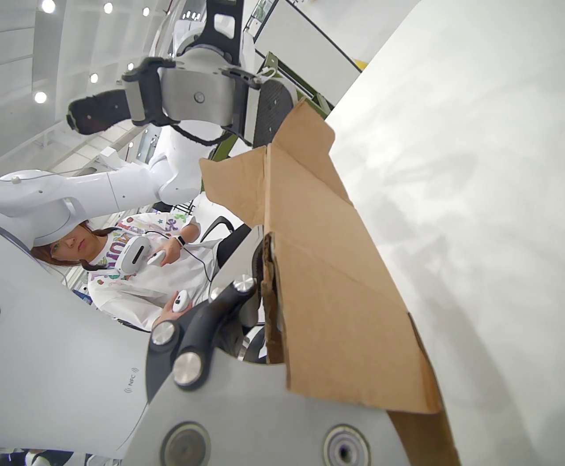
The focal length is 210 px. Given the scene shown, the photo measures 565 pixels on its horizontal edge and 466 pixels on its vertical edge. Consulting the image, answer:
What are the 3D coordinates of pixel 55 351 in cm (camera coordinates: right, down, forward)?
(-31.6, 18.9, 27.9)

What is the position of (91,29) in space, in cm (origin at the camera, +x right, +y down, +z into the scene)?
(-351.1, -375.1, 367.8)

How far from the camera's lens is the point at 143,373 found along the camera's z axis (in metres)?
0.360

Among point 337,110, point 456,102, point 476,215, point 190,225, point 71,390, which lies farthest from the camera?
point 190,225

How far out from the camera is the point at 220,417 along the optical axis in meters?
0.049

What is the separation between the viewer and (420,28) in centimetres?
33.8

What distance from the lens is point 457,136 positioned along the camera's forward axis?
0.226 meters

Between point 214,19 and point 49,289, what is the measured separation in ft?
1.406

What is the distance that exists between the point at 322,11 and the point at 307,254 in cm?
479.5

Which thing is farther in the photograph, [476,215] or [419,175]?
[419,175]

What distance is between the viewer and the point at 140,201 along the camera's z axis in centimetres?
46.1

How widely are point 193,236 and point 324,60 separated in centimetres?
130.5

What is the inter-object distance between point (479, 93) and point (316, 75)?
133.6cm

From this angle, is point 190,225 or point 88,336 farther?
point 190,225

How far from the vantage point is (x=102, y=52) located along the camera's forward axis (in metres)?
4.201

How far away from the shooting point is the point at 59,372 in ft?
0.899

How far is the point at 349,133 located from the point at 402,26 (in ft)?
0.798

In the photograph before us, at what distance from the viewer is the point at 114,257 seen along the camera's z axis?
0.782 m

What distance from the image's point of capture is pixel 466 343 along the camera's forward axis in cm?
15.7

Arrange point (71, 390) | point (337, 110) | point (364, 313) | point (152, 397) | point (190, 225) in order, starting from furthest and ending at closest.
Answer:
1. point (190, 225)
2. point (337, 110)
3. point (71, 390)
4. point (364, 313)
5. point (152, 397)

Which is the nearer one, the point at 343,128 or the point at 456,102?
the point at 456,102

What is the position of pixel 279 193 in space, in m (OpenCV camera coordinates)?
(0.003, -0.013, 0.095)

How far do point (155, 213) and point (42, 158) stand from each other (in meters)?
5.268
